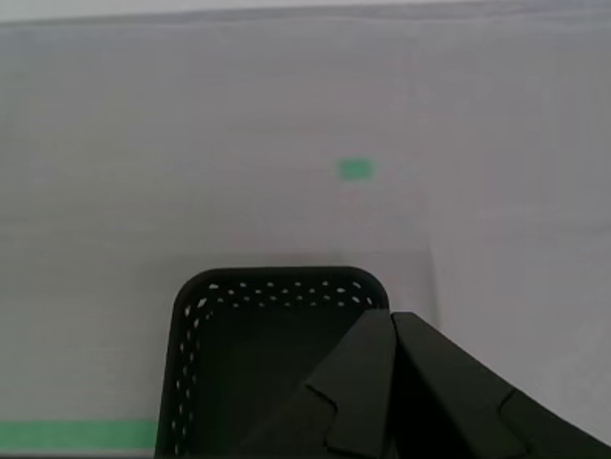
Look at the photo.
[request] Point (x=93, y=234) closer than 1000 mm to the lens? True or false?
[reply] True
[request] What's the as-the-crow-flies distance from point (x=296, y=334) to point (x=439, y=163), in millimetres?
[reply] ~184 mm
[request] Of the two, point (x=439, y=163) and point (x=610, y=304), which one is farther back?
[reply] That would be point (x=439, y=163).
[request] Estimate the distance from the camera to point (x=296, y=334). [millimetres]
[reply] Point (x=296, y=334) sits about 426 mm away.
[request] Calculate the distance from point (x=93, y=234) to point (x=557, y=16). [millimetres]
[reply] I'd say 460 mm.
[request] Camera-to-point (x=194, y=82) range, in millimetres?
[reply] That's 547 mm.
[request] What's the distance between point (x=106, y=265) and point (x=194, y=82), in millimetres?
[reply] approx 187 mm
